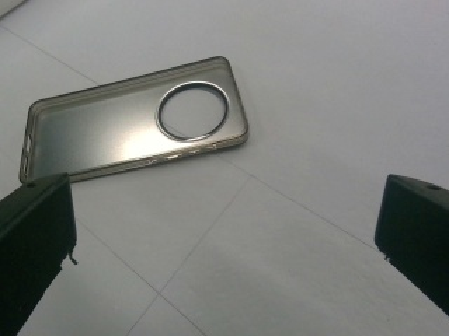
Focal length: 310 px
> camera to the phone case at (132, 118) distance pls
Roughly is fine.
roughly 9in
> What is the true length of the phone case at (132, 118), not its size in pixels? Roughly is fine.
roughly 7in
